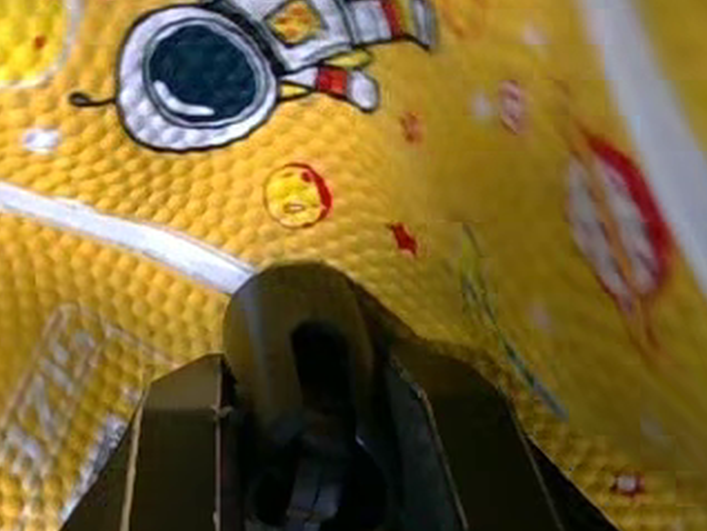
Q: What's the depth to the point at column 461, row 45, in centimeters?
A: 7.9 cm
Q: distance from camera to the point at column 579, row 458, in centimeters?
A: 9.1 cm
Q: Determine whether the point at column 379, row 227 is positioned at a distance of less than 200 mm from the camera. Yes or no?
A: yes
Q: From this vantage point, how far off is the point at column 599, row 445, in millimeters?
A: 89 mm
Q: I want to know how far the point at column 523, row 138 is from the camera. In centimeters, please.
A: 7.7 cm
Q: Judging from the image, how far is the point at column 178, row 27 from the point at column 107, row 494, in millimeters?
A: 46 mm
